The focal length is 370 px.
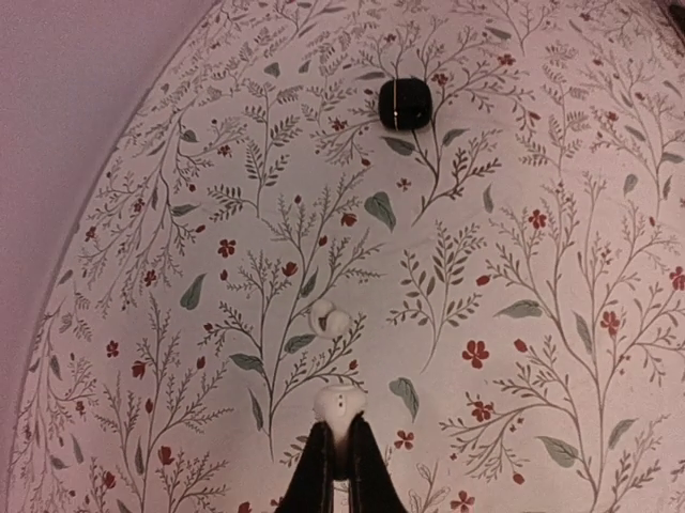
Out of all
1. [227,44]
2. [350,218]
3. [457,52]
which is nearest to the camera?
[350,218]

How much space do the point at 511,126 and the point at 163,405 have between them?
355 millimetres

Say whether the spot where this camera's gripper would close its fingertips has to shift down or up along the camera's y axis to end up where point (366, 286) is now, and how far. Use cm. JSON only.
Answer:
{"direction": "up", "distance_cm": 2.8}

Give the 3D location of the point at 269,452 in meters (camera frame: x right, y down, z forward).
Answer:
(-0.046, 0.131, 0.211)

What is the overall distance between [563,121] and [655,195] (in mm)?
100

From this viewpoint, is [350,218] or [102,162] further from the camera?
[102,162]

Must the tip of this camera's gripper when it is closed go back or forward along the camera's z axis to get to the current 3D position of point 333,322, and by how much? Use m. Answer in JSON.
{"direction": "forward", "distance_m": 0.132}

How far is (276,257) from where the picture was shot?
0.881ft

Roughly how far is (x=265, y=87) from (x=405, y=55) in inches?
5.88

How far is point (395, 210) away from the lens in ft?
0.856

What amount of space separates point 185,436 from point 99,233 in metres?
0.239

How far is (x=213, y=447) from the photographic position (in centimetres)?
22.0

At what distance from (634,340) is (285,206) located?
10.81 inches

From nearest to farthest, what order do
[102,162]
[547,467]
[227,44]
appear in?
[547,467] < [102,162] < [227,44]

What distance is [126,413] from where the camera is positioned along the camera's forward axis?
24.5cm

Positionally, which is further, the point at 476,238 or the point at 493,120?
the point at 493,120

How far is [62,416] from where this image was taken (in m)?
0.258

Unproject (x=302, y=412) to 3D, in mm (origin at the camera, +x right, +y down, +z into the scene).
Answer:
(-24, 103, 218)

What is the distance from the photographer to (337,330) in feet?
0.743

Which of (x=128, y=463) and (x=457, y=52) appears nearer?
(x=128, y=463)

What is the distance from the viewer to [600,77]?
0.874 ft

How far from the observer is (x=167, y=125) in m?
0.377

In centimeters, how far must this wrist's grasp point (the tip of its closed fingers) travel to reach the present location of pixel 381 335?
13.6

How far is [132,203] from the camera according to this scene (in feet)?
1.108

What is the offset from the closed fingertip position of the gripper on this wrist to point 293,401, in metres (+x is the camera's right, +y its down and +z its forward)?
(-0.030, 0.045, 0.129)

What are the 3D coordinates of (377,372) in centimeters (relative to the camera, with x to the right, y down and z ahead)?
(2.4, 7.5, 21.8)

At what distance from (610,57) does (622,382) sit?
32.4cm
